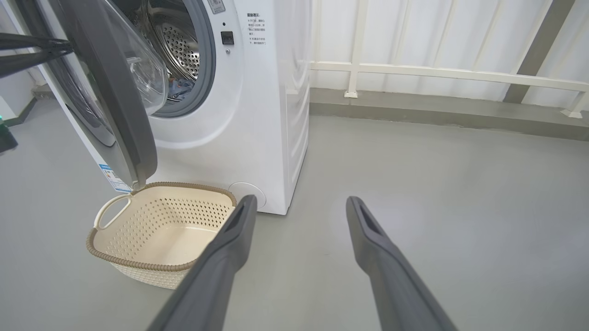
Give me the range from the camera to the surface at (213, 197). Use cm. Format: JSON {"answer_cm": 57.4}
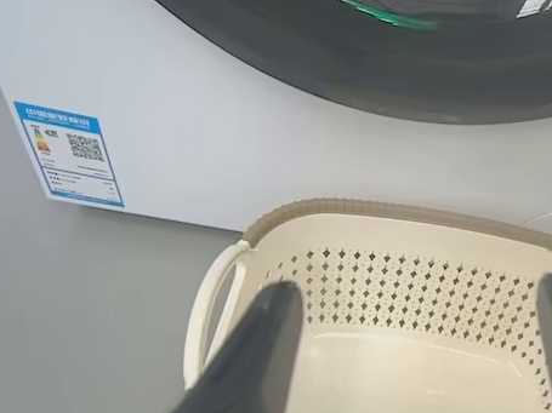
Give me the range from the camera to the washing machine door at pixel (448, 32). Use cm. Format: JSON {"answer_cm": 33.4}
